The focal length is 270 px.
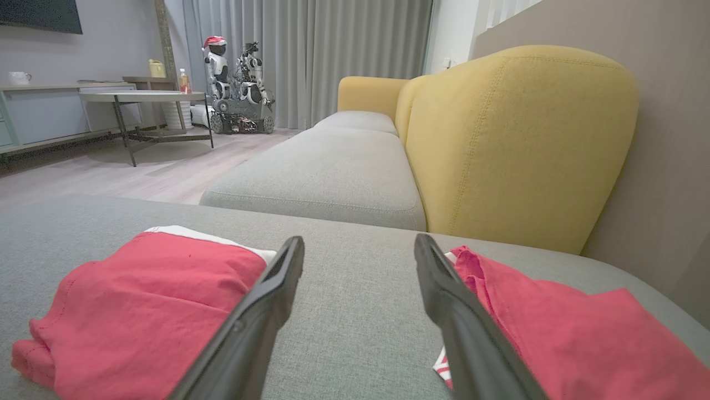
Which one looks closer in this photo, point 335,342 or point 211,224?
point 335,342

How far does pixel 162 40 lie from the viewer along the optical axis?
9.364 feet

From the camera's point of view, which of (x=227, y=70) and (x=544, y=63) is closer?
(x=544, y=63)

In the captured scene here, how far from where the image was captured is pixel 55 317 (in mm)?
198

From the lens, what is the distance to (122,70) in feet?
8.251

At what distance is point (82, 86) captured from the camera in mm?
1905

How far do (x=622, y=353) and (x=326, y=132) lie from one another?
4.070 ft

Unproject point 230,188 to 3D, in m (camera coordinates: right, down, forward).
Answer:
(-0.301, -0.081, 0.655)

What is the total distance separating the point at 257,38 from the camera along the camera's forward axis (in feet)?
10.917

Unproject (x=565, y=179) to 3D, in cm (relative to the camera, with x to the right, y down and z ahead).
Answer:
(38.3, -7.8, 49.1)

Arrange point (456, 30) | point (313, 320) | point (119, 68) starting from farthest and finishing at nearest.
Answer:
point (119, 68) > point (456, 30) > point (313, 320)

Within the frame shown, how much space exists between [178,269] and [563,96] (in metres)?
0.588

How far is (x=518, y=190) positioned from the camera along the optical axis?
51.0 cm

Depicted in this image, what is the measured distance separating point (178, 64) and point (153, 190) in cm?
256.1

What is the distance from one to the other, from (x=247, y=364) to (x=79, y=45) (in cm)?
337.5

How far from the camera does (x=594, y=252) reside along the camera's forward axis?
547 millimetres

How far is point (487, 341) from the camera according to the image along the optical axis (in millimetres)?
62

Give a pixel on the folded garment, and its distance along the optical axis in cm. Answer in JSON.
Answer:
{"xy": [150, 300], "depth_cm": 18.7}
